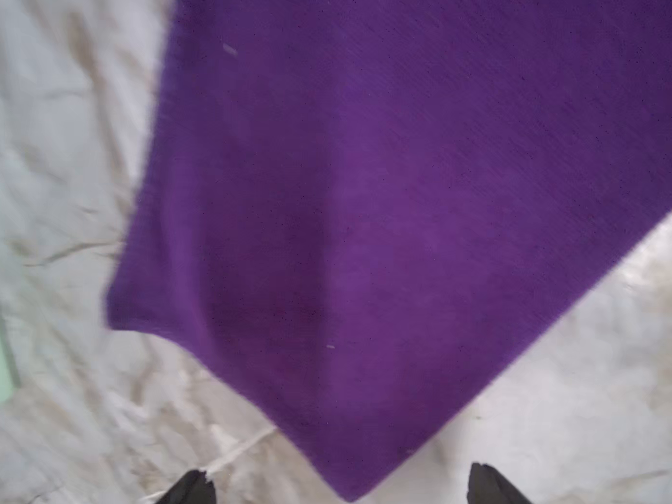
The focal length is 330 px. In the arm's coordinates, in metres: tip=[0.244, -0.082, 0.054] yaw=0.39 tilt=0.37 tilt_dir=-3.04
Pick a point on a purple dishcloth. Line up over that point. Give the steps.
Purple dishcloth: at (413, 161)
Where the gripper would land: (380, 387)
Gap right in the picture ≈ 0.007 m
Gap up in the picture ≈ 0.081 m
Picture right, in the arm's axes = (cos(yaw), sin(yaw)) = (cos(0.39), sin(0.39)) = (0.925, 0.380)
Picture up, in the arm's axes = (-sin(yaw), cos(yaw)) = (-0.380, 0.925)
Move = gap right · picture right + gap up · picture up = 0.007 · (0.925, 0.380) + 0.081 · (-0.380, 0.925) = (-0.024, 0.078) m
Target = tip + move = (0.244, -0.082) + (-0.024, 0.078) = (0.220, -0.004) m
Length of the move = √((-0.024)² + 0.078²) = 0.082 m
Lined up before the move (within 0.02 m)? 0.082 ≥ 0.02, so no
